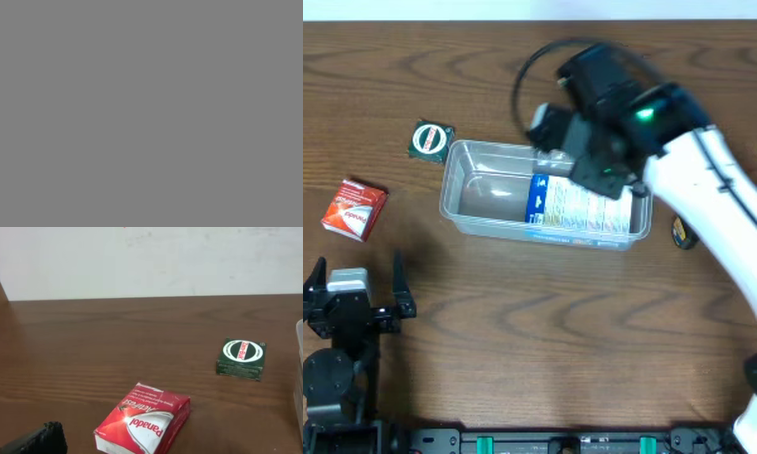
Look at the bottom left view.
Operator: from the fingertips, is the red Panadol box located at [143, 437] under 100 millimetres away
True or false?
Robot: False
